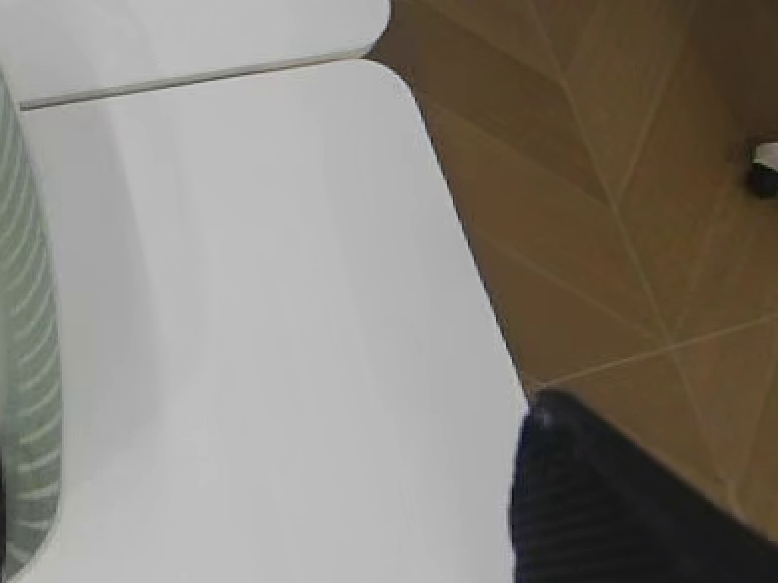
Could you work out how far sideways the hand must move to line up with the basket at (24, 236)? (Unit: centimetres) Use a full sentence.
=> Compared with the fingertips, the basket at (24, 236) sits off to the side by 8.4 centimeters left.
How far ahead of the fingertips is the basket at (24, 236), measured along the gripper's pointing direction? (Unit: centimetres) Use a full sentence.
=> The approach-axis offset between the TCP and the basket at (24, 236) is 24.2 centimeters.
